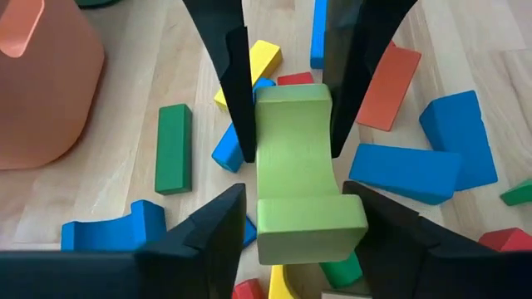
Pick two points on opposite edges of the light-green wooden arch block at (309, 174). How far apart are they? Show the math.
Physical size ≈ 6.4 cm
Edge pixels: (306, 84), (313, 262)
Apparent size = √((313 - 306)² + (262 - 84)²) = 178 px
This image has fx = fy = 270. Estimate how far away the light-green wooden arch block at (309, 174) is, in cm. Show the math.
Depth = focal length × physical size / apparent size = 270 × 6.4 / 178 = 9.7 cm
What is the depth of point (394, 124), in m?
0.21
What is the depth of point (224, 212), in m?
0.08
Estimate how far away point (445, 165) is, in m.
0.17
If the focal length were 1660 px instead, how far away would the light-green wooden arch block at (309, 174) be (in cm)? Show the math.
Depth = focal length × physical size / apparent size = 1660 × 6.4 / 178 = 59.7 cm
